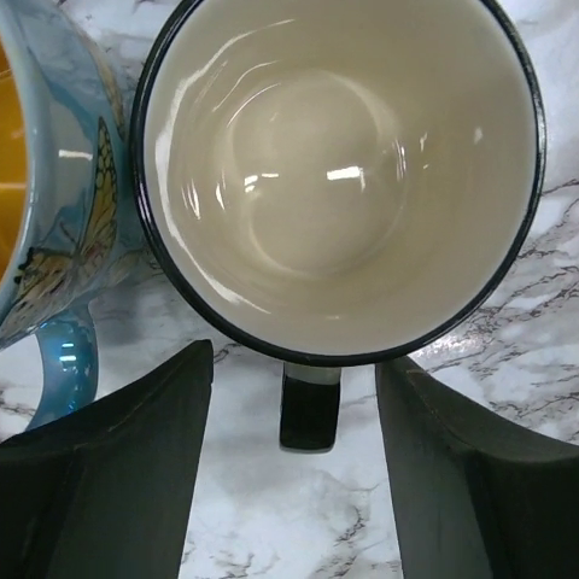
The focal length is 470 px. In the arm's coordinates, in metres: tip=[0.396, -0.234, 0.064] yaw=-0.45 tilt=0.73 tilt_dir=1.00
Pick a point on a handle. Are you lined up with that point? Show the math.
Handle: at (311, 389)
Going straight down, the gripper lands at: (293, 354)
Offset right in the picture ≈ 0.002 m
Offset up in the picture ≈ 0.000 m
Picture right, in the arm's axes = (cos(yaw), sin(yaw)) = (cos(-0.45), sin(-0.45)) = (0.900, -0.435)
Picture up, in the arm's axes = (-sin(yaw), cos(yaw)) = (0.435, 0.900)
Move = offset right · picture right + offset up · picture up = 0.002 · (0.900, -0.435) + 0.000 · (0.435, 0.900) = (0.002, -0.001) m
New position = tip + move = (0.396, -0.234) + (0.002, -0.001) = (0.398, -0.235) m
Distance to move = √(0.002² + (-0.001)²) = 0.002 m
Lined up (within 0.02 m)? 0.002 < 0.02, so yes
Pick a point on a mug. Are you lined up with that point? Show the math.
Mug: at (338, 157)
Going straight down, the gripper lands at: (293, 354)
Offset right in the picture ≈ 0.019 m
Offset up in the picture ≈ 0.066 m
Picture right, in the arm's axes = (cos(yaw), sin(yaw)) = (cos(-0.45), sin(-0.45)) = (0.900, -0.435)
Picture up, in the arm's axes = (-sin(yaw), cos(yaw)) = (0.435, 0.900)
Move = offset right · picture right + offset up · picture up = 0.019 · (0.900, -0.435) + 0.066 · (0.435, 0.900) = (0.046, 0.051) m
New position = tip + move = (0.396, -0.234) + (0.046, 0.051) = (0.442, -0.183) m
Distance to move = √(0.046² + 0.051²) = 0.069 m
Lined up (within 0.02 m)? 0.069 ≥ 0.02, so no
